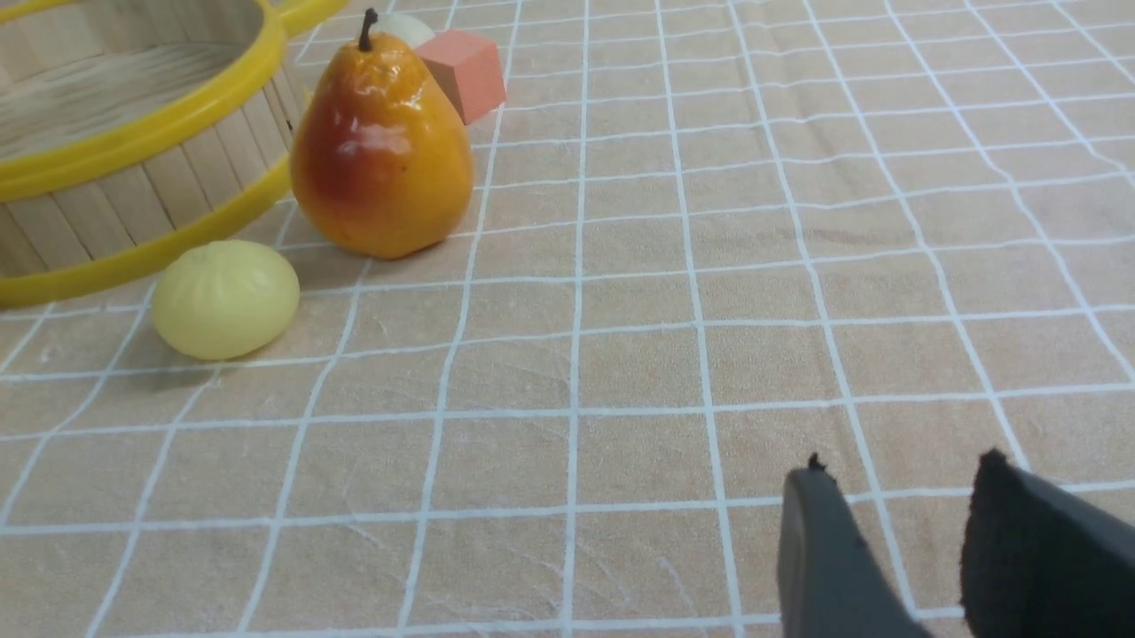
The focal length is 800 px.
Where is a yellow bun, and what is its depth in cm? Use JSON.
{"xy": [225, 297], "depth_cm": 30.9}
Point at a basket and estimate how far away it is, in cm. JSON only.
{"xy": [133, 185], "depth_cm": 35.3}
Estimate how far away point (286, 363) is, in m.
0.322
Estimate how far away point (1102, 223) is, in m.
0.330
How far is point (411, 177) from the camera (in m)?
0.328
